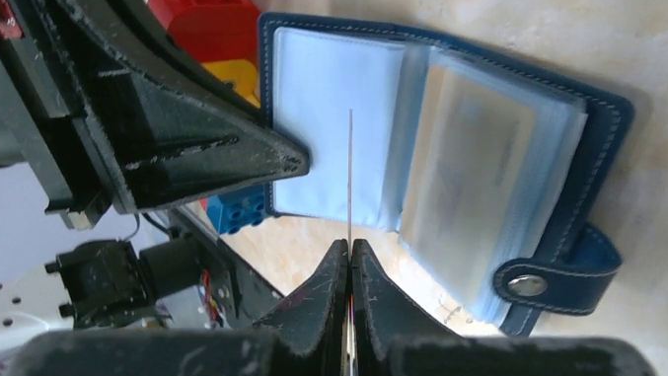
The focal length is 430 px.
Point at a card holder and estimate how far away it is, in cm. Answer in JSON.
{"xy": [355, 64], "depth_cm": 17.8}
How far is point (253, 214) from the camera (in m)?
0.266
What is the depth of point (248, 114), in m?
0.189
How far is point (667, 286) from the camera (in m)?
0.134
